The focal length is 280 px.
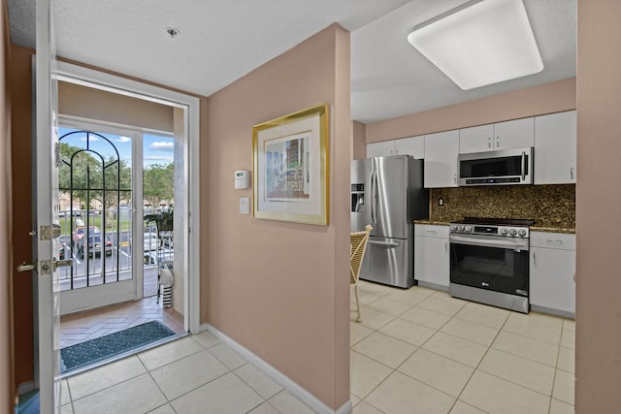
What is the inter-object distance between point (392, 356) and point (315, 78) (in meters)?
2.19

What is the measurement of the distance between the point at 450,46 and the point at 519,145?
6.56 ft

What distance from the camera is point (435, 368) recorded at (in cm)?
211

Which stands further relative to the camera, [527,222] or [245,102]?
[527,222]

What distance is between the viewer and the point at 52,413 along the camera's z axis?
1.26 meters

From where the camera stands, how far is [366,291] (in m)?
3.85

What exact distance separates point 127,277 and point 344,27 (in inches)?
144

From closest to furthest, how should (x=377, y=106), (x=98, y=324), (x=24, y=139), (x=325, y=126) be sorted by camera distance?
(x=325, y=126) → (x=24, y=139) → (x=98, y=324) → (x=377, y=106)

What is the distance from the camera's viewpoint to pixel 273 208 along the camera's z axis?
6.72 ft

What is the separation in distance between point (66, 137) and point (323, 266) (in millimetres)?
3220

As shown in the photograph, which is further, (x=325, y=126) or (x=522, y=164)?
(x=522, y=164)

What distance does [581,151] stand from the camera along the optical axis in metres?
0.90

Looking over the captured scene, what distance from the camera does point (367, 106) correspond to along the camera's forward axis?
373 cm

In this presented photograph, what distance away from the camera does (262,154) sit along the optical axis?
2.14m

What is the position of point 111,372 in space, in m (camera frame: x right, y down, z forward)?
(-1.50, 1.24, 2.09)

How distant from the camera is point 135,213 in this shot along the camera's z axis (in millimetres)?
3520

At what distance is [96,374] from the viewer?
207 cm

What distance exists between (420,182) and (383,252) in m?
1.17

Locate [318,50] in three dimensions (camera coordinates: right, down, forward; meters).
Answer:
(0.05, -0.96, 1.71)

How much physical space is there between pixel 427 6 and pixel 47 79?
2.07 m

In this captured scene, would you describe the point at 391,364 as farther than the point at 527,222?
No

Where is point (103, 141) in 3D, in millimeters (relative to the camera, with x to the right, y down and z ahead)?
(-2420, -771, 3254)

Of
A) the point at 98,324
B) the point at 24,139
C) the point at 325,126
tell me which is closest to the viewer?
the point at 325,126
